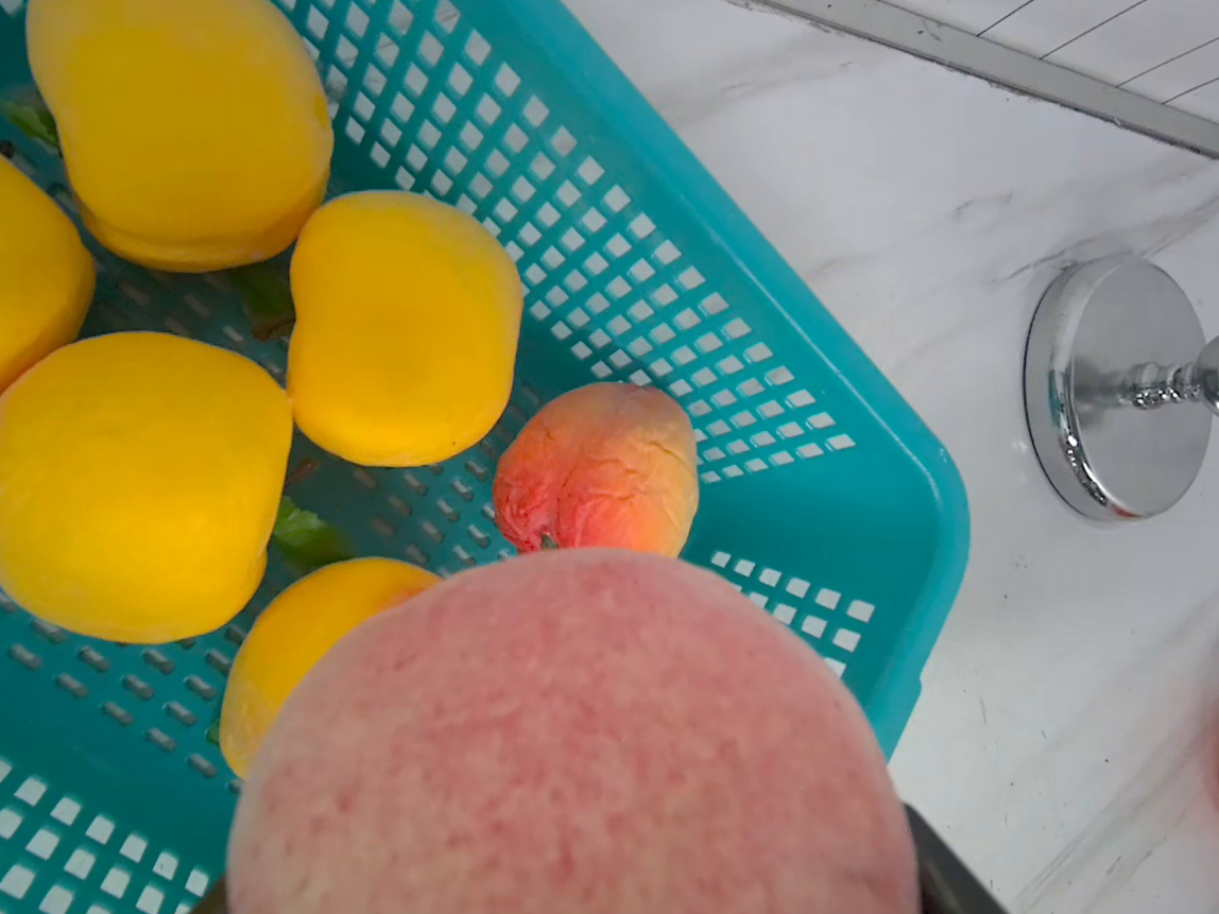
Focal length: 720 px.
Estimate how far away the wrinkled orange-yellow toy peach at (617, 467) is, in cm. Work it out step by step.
Real span ≈ 6.4 cm
Edges: (499, 464), (696, 470)
Span in pixels = √((696 - 499)² + (470 - 464)²) = 197 px
Depth = focal length · real span / span in pixels = 720 · 6.4 / 197 = 23.4 cm
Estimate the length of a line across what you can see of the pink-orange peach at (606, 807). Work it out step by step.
Real span ≈ 6.3 cm
Edges: (240, 807), (902, 807)
Span in pixels = 902 - 240 = 662 px
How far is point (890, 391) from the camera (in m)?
0.225
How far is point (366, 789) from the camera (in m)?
0.063
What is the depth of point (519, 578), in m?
0.079
